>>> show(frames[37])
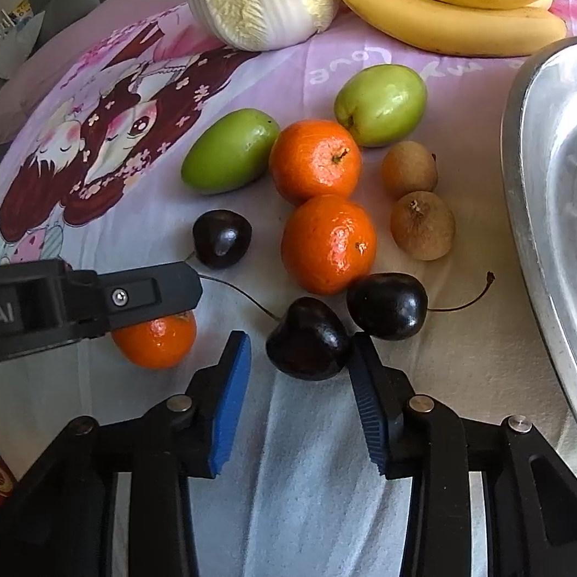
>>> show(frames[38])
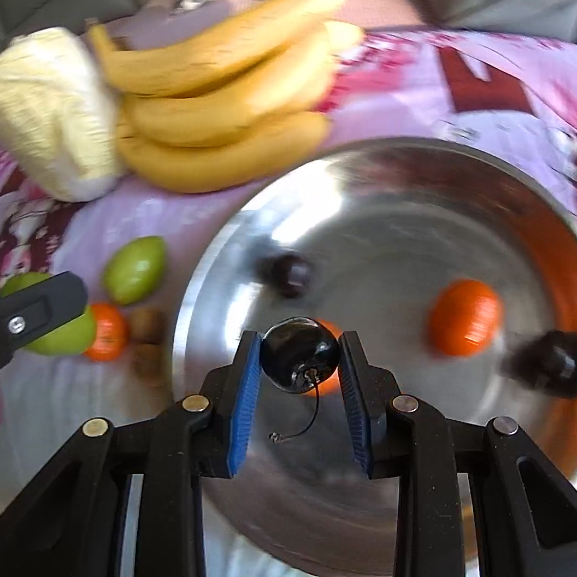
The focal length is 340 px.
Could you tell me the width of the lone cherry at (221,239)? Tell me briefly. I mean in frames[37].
For the lone cherry at (221,239), the width is 2.6 centimeters.

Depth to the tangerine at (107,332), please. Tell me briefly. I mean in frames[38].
Along the camera's viewing axis, the tangerine at (107,332) is 18.3 centimeters out.

